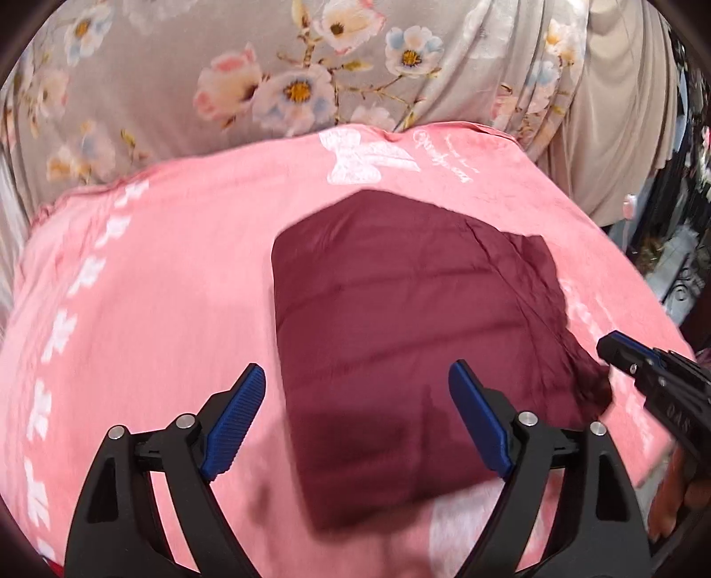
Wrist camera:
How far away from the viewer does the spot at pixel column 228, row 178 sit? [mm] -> 540 mm
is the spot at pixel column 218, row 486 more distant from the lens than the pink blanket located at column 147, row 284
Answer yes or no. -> no
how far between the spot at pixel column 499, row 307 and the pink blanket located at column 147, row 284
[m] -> 0.455 m
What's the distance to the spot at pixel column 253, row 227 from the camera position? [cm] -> 41.5 cm
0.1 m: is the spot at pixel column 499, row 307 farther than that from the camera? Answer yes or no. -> yes
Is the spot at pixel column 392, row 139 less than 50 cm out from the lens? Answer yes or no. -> no
